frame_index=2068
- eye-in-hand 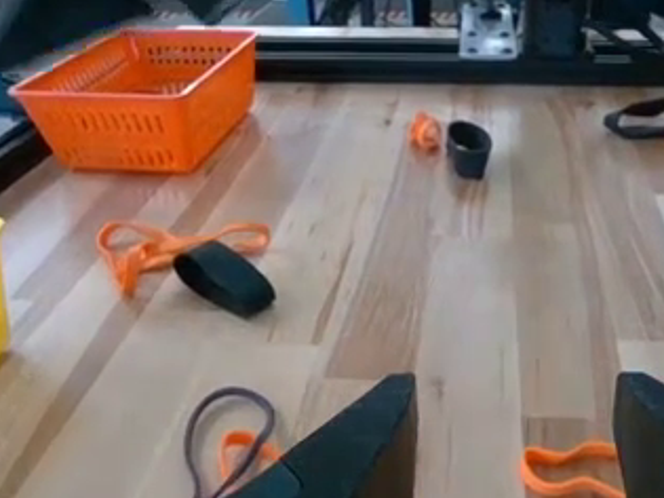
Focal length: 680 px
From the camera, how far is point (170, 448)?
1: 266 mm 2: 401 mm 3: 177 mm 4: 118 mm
1: 266 mm
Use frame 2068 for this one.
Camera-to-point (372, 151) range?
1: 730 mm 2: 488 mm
2: 488 mm
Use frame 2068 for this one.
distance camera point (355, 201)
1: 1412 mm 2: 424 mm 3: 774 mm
2: 424 mm
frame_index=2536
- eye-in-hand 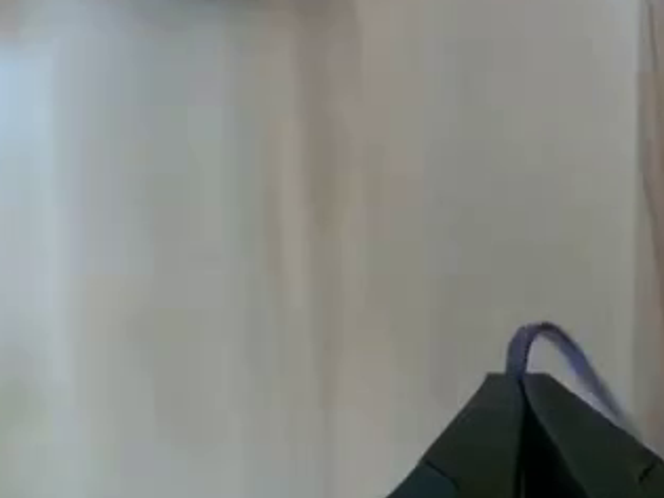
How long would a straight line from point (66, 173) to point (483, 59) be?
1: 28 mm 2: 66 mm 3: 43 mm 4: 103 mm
4: 103 mm
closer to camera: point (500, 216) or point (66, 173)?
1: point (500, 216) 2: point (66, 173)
1: point (500, 216)
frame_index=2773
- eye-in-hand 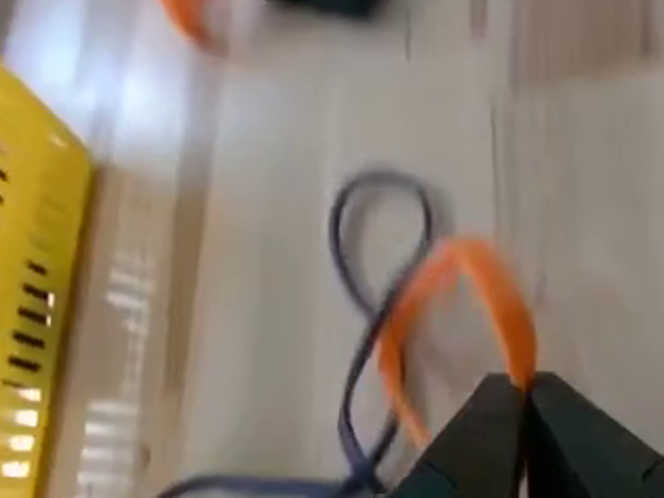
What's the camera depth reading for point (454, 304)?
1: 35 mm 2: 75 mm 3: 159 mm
3: 159 mm
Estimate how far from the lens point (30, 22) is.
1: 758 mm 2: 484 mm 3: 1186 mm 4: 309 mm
4: 309 mm
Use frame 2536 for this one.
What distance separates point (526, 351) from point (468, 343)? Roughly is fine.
12 mm
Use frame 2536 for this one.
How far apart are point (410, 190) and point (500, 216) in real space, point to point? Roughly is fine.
20 mm
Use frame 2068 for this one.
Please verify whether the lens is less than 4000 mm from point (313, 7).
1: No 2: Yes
2: Yes
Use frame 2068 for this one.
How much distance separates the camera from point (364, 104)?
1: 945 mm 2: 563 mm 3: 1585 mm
2: 563 mm
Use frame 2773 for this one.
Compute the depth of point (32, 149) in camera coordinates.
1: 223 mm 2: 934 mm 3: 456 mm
1: 223 mm
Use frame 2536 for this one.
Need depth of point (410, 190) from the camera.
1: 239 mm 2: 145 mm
2: 145 mm
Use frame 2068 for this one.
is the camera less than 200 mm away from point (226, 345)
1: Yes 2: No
2: No
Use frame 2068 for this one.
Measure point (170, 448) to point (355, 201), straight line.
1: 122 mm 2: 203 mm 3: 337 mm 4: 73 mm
2: 203 mm
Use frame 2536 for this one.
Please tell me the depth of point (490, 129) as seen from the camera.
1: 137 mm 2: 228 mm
1: 137 mm
